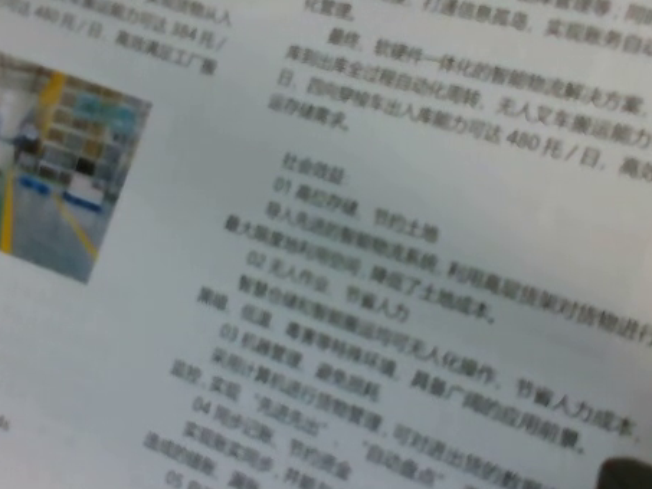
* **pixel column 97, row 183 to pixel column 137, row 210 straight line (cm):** 1.0
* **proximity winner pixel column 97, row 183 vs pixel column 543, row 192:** pixel column 543, row 192
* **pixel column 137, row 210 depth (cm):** 16.5
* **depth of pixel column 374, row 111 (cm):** 15.3
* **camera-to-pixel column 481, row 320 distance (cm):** 14.2
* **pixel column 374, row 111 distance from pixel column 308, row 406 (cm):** 5.2
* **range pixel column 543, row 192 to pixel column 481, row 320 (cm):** 2.3
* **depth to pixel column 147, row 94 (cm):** 16.7
